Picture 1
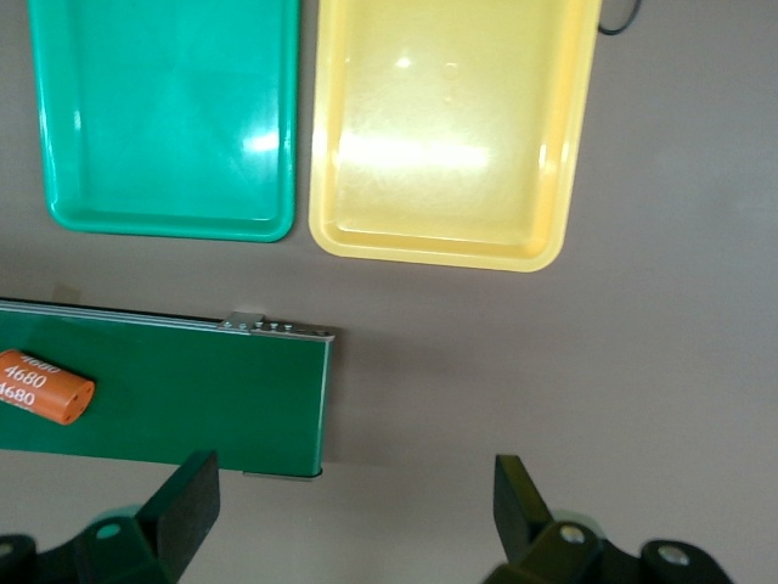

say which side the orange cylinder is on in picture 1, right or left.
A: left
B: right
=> A
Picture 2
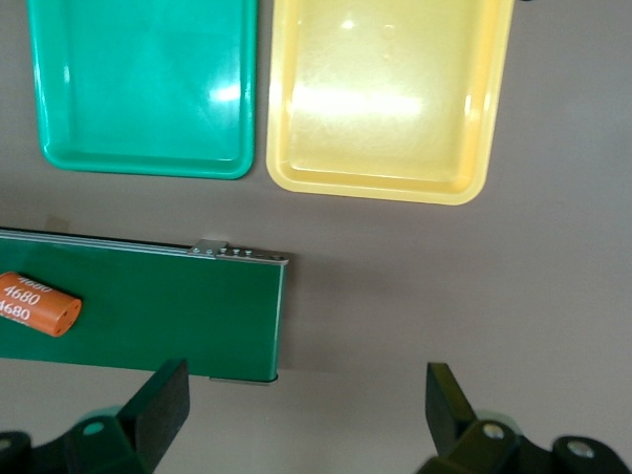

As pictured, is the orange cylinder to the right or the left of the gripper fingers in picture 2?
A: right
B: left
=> B
